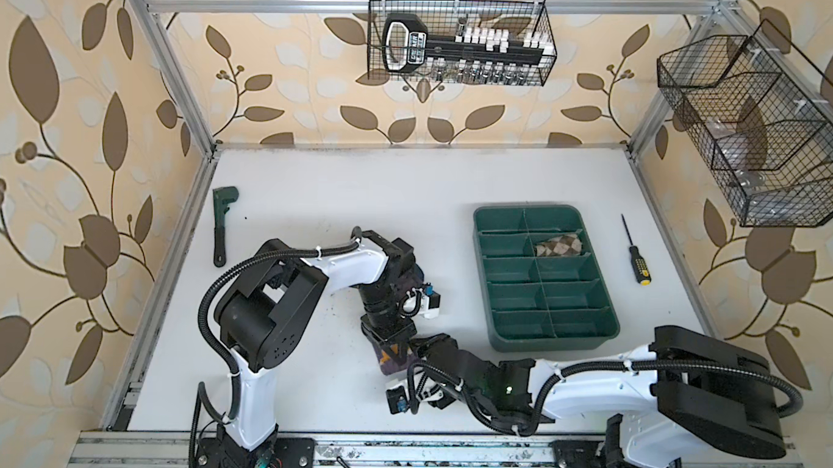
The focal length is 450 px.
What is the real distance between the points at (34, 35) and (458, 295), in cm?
87.6
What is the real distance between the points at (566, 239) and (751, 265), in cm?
34.0
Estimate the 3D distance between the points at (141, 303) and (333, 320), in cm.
42.3
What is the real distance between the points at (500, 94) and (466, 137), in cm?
15.8
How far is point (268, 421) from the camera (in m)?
0.646
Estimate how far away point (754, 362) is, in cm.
46.4
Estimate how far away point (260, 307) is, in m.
0.527
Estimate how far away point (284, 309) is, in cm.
51.0
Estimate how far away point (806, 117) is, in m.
0.711
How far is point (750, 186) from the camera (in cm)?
72.7
